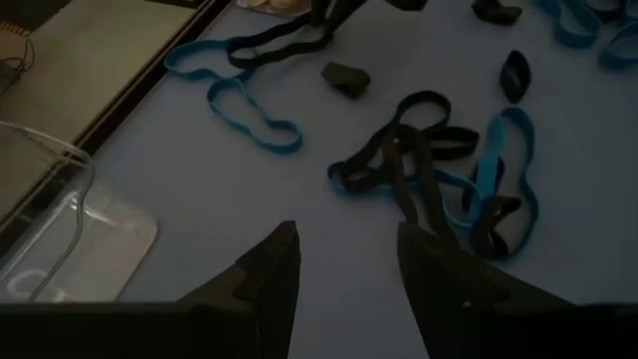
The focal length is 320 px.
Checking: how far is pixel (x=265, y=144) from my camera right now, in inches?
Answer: 14.0 inches
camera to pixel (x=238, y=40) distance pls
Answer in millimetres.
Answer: 437 millimetres
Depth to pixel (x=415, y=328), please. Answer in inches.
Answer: 9.9 inches
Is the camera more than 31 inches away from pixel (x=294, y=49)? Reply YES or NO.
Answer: NO
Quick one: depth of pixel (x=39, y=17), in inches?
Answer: 91.7 inches
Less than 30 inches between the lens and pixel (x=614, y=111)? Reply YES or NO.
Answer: YES
